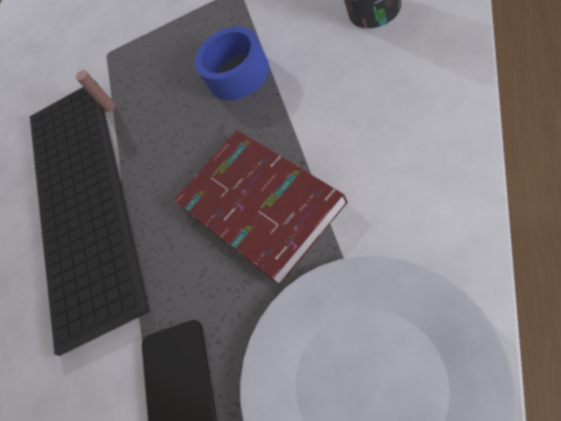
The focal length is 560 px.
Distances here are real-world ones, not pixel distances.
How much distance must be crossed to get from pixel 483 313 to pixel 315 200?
0.700ft

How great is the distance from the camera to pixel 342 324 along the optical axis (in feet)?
1.950

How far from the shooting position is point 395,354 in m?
0.565

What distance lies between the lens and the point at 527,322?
1263mm

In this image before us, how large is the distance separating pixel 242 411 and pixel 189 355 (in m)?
0.094

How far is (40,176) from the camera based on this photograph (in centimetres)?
82.5

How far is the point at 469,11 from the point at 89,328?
0.633 meters

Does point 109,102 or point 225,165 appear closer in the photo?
point 225,165

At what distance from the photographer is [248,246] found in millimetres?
652

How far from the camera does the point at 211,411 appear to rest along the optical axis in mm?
589

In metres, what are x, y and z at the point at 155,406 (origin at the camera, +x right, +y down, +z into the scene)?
(-0.136, 0.212, 0.610)

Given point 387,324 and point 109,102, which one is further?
point 109,102

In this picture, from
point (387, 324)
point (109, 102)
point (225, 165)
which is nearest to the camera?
point (387, 324)

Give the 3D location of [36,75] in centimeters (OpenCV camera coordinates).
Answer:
(-44.6, -24.6, 98.2)

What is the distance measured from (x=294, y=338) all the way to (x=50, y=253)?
370 millimetres

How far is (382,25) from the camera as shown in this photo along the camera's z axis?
2.526 ft

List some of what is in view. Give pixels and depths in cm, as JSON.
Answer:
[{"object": "phone", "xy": [180, 401], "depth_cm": 60.4}, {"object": "book", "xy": [261, 204], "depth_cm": 67.3}, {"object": "keyboard", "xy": [84, 223], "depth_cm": 75.5}]

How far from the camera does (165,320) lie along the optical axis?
0.665 m
